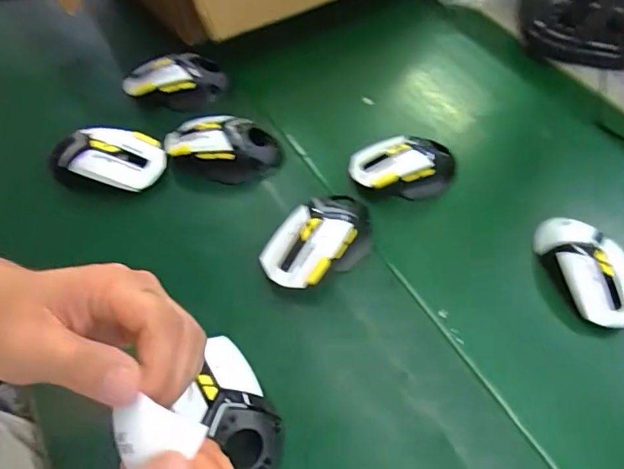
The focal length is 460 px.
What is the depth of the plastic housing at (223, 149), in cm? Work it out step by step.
Edge pixels: (169, 133), (280, 164)
Real size ~ 12.5 cm
Size in the image = sqrt((280 - 169)**2 + (164 - 133)**2) = 115 px
Depth = focal length * real size / size in the image = 460 * 12.5 / 115 = 50.0 cm
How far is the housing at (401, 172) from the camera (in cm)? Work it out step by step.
Edge pixels: (348, 164), (455, 170)
Real size ~ 11.8 cm
Size in the image = sqrt((455 - 348)**2 + (170 - 164)**2) = 107 px
Depth = focal length * real size / size in the image = 460 * 11.8 / 107 = 50.7 cm
